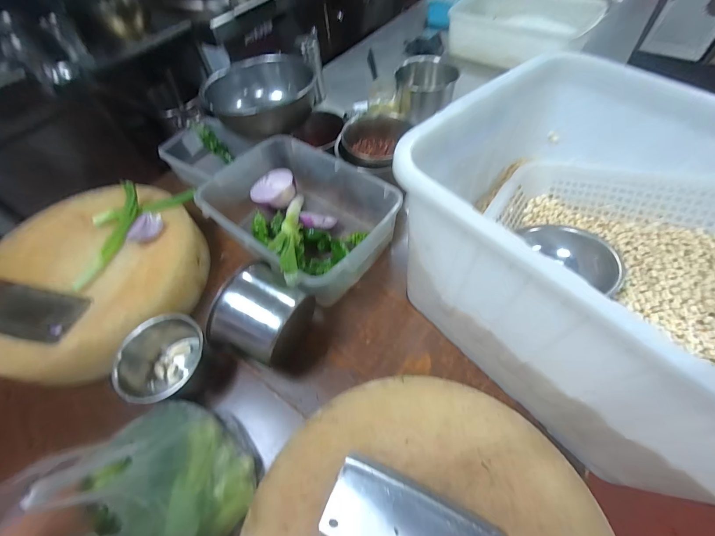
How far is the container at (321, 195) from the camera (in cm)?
64.8
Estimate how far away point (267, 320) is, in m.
0.455
